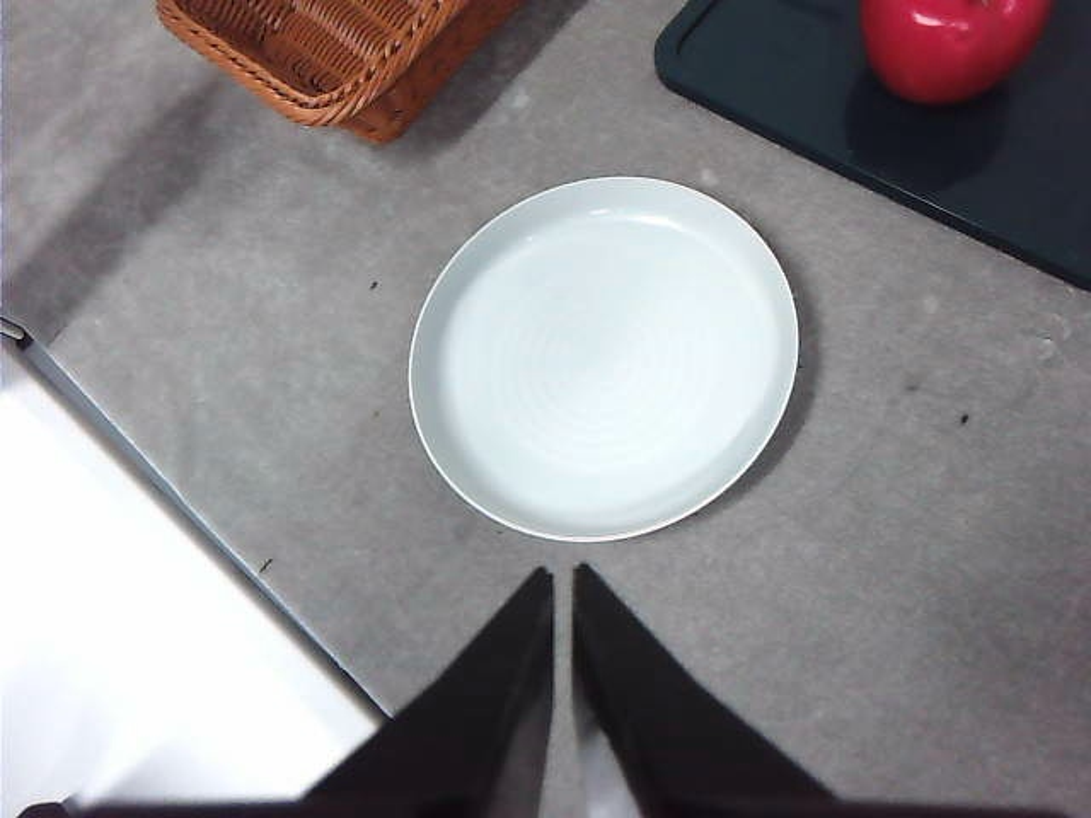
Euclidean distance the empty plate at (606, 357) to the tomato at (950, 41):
19.8 cm.
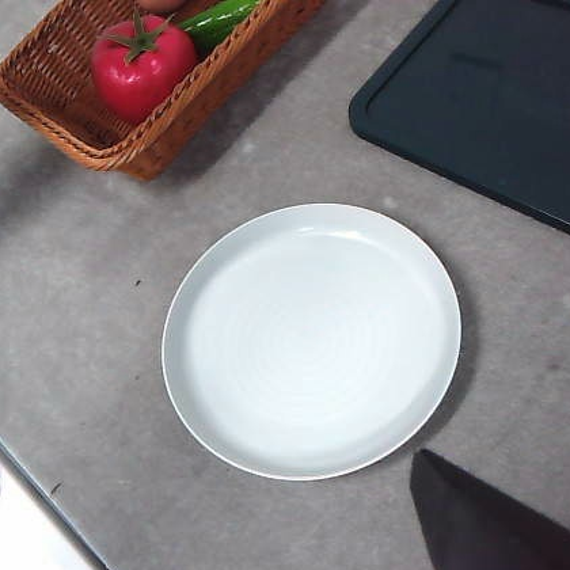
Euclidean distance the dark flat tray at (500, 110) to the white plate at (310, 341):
20.1 cm.
